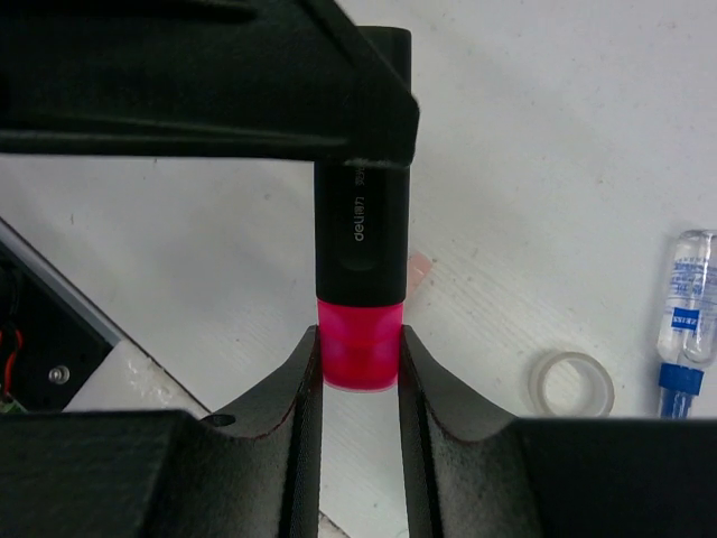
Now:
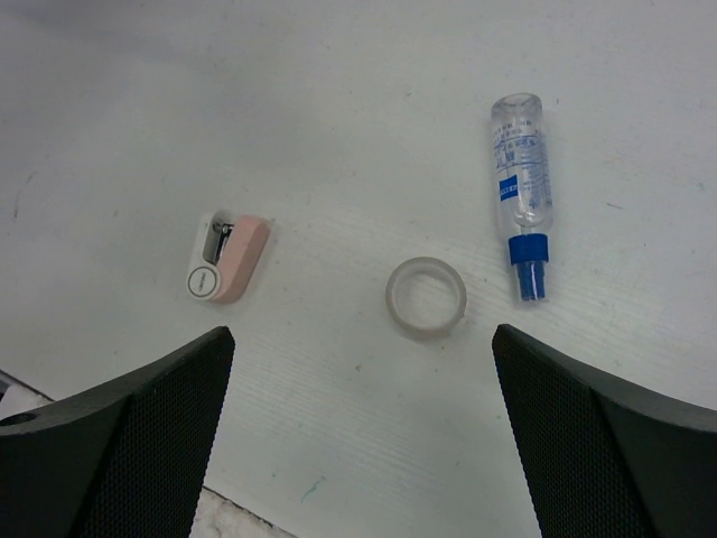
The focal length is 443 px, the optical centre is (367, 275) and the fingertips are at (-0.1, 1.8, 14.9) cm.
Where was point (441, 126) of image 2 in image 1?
[624, 225]
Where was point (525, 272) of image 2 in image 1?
[674, 400]
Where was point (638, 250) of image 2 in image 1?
out of view
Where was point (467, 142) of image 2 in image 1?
[644, 250]
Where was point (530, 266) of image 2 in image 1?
[681, 397]
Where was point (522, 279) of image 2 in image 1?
[667, 404]
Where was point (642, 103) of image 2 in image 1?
out of view
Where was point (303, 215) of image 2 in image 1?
[465, 266]
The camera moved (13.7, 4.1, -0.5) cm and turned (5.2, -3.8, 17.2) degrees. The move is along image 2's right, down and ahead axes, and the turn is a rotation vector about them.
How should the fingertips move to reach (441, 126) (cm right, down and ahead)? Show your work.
Match in image 1: (624, 225)
Lens distortion: small
With the camera's turn undone = (624, 225) rotated by (-5.2, 3.8, -17.2) degrees = (639, 184)
Parallax in x = 639 - 441 = 198 px
Pixels from centre = 639 - 367 = 272 px
Depth = (focal length * move right - pixels from centre * move ahead) / parallax = (443 * 13.7 - 272 * (-0.5)) / 198 = (6069.1 - (-136)) / 198 = 6205.1 / 198 = 31.3 cm
Right of the camera = (x - centre x) * depth / focal length = (441 - 367) * 31.3 / 443 = 5.2 cm
Down from the camera = (y - centre y) * depth / focal length = (126 - 275) * 31.3 / 443 = -10.5 cm
From the fingertips = (right, down, depth) - fingertips = (5.2, -10.5, 31.3) - (-0.1, 1.8, 14.9) = (5.3, -12.3, 16.4) cm
Would closing now pinch that exact spot? no
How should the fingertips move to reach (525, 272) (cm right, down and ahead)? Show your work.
Match in image 1: (674, 400)
Lens distortion: small
With the camera's turn undone = (674, 400) rotated by (-5.2, 3.8, -17.2) degrees = (758, 342)
Parallax in x = 758 - 525 = 233 px
Pixels from centre = 758 - 367 = 391 px
Depth = (focal length * move right - pixels from centre * move ahead) / parallax = (443 * 13.7 - 391 * (-0.5)) / 233 = (6069.1 - (-195.5)) / 233 = 6264.6 / 233 = 26.9 cm
Right of the camera = (x - centre x) * depth / focal length = (525 - 367) * 26.9 / 443 = 9.6 cm
Down from the camera = (y - centre y) * depth / focal length = (272 - 275) * 26.9 / 443 = -0.2 cm
From the fingertips = (right, down, depth) - fingertips = (9.6, -0.2, 26.9) - (-0.1, 1.8, 14.9) = (9.7, -2.0, 12.0) cm
Would closing now pinch that exact spot? no
